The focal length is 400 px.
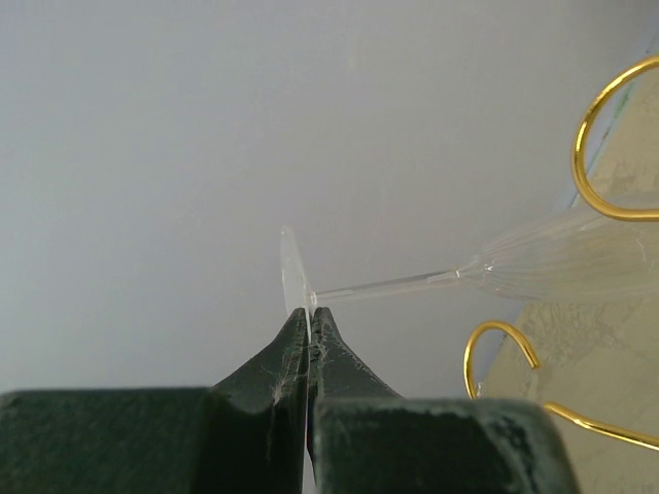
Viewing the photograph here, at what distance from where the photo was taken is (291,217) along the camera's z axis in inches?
16.48

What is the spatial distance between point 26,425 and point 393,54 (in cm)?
39.0

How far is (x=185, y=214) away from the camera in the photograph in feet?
1.279

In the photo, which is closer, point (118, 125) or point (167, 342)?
point (118, 125)

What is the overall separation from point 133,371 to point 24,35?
34.0cm

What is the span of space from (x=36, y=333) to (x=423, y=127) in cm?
44.8

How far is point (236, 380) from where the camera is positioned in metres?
0.083

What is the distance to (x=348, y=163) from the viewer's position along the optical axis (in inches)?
15.92

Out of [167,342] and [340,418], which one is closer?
[340,418]

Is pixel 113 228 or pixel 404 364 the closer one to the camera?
pixel 113 228

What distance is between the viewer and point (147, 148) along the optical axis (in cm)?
35.3

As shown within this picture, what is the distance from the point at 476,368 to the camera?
0.617 meters

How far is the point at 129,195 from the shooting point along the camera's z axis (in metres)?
0.368

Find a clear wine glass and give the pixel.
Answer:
(386, 287)

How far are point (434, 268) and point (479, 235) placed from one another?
6.8cm

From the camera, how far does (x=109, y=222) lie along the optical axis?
37.5cm

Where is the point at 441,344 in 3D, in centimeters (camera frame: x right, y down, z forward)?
(15.3, 13.4, 57.3)

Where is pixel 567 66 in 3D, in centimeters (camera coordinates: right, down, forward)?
(24.0, -18.9, 40.7)
